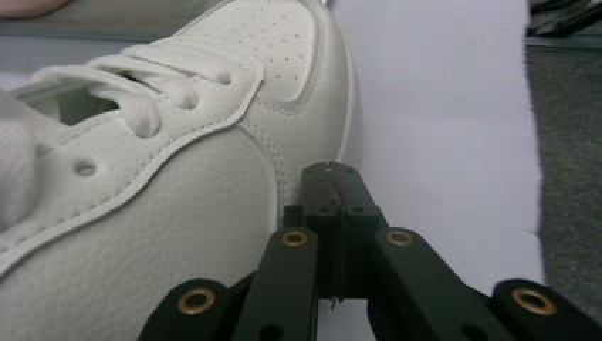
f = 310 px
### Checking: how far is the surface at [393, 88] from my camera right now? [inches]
About 7.0 in.

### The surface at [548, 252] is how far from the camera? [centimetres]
About 70.4 cm.

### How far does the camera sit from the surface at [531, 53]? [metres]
About 1.003 m.

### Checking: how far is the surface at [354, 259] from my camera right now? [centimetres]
About 7.5 cm.

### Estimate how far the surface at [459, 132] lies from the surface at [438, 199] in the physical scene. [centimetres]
About 4.0 cm.

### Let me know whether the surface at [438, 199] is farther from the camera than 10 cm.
Yes.

